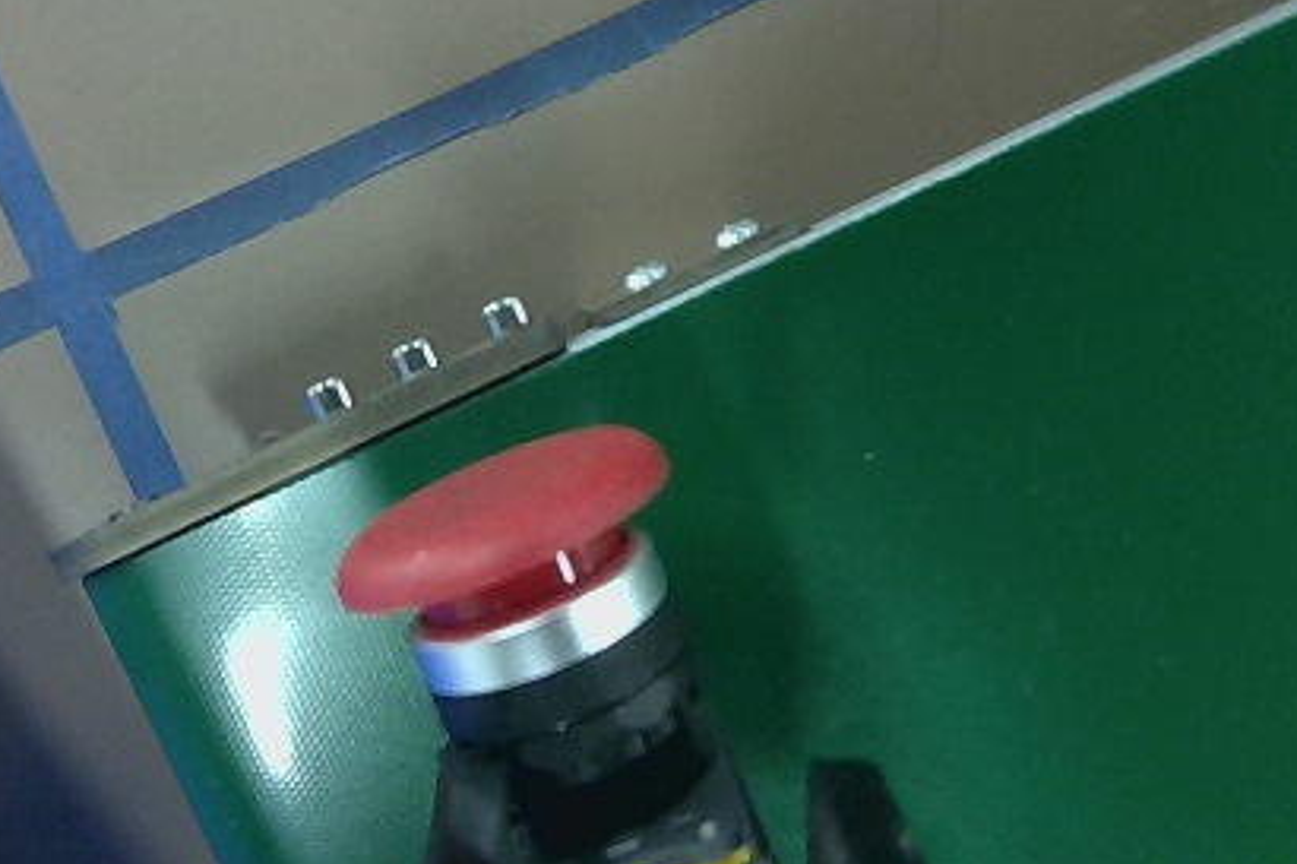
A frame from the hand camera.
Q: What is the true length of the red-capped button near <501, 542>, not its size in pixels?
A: Roughly 1.5 inches at its longest.
